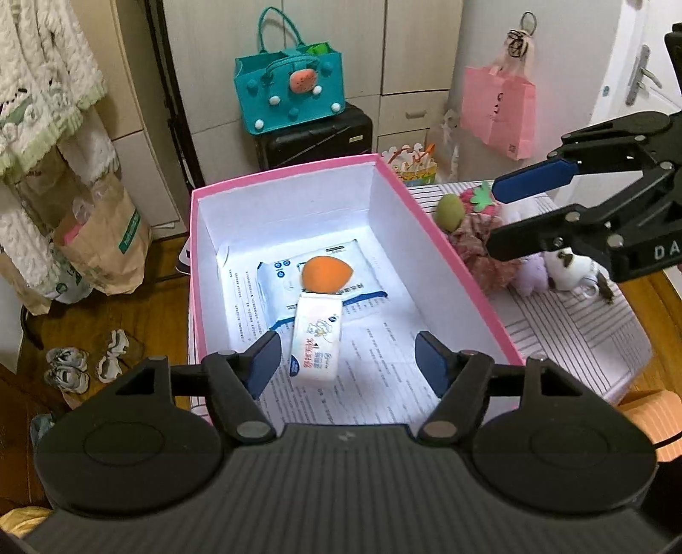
> How wide must the gripper open to fit around the orange sponge?
(a) 4.6 cm (b) 0.9 cm (c) 2.7 cm (d) 1.6 cm
(a) 4.6 cm
> how far between the purple plush at (531, 279) and the small wipes pack at (280, 285)
(a) 43.0 cm (b) 28.5 cm
(b) 28.5 cm
